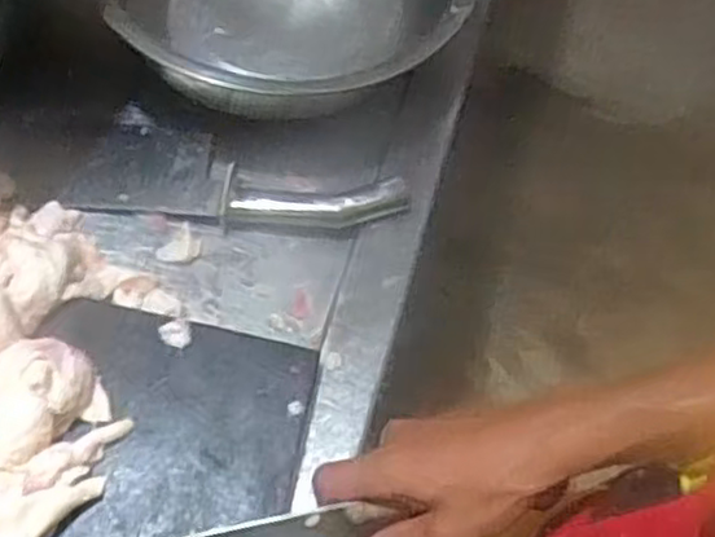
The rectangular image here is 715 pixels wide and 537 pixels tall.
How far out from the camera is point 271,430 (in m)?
0.581

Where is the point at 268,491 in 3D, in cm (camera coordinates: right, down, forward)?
(-5.9, 14.4, 56.3)

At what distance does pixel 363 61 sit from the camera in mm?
802

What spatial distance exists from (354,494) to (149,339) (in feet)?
0.599

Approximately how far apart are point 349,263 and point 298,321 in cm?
6.4

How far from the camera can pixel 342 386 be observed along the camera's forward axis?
2.072 ft

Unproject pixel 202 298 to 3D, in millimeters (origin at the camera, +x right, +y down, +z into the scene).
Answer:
(-121, 23, 659)

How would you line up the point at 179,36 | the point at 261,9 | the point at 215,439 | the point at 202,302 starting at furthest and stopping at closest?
the point at 261,9 → the point at 179,36 → the point at 202,302 → the point at 215,439

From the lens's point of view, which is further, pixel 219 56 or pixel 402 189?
pixel 219 56

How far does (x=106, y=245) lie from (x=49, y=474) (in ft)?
0.660

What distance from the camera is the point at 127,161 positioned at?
0.686 metres

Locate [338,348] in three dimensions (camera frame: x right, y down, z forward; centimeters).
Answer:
(-1.6, 5.9, 64.5)

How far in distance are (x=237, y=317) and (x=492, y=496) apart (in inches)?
10.02

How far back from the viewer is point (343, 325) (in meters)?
0.657

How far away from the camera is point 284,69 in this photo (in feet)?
2.601

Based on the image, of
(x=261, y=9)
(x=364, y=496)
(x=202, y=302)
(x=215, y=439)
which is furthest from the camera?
(x=261, y=9)

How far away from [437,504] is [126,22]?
1.318 ft

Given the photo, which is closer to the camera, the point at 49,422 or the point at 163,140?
the point at 49,422

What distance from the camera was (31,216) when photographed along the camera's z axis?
638 mm

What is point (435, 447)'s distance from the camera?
0.499 metres

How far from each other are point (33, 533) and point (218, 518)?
0.115m

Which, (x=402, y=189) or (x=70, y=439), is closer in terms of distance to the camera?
(x=70, y=439)

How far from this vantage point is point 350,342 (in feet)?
2.120
